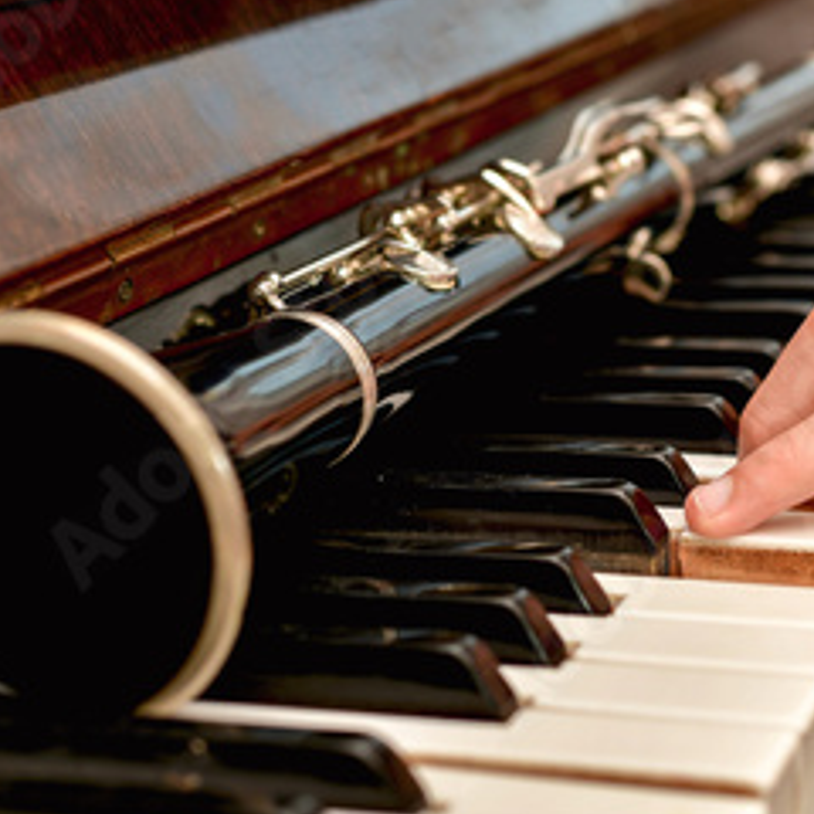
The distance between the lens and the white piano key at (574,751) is 44.4 cm.
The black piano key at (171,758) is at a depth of 43.9 cm.
